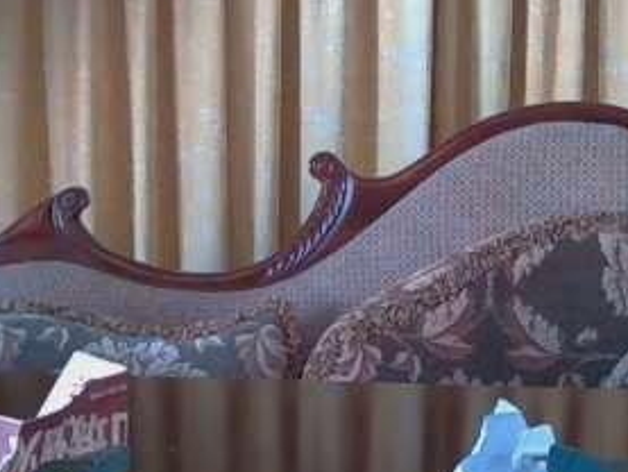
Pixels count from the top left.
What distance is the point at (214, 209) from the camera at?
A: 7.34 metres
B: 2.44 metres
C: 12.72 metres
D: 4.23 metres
B
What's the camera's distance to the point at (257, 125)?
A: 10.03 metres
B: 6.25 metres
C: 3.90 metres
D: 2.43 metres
D
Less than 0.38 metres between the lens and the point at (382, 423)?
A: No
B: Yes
A
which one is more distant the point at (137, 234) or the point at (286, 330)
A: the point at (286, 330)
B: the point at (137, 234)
B
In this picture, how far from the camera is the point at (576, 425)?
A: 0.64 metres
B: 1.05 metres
A
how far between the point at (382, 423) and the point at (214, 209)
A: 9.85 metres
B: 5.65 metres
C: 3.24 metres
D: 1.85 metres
D
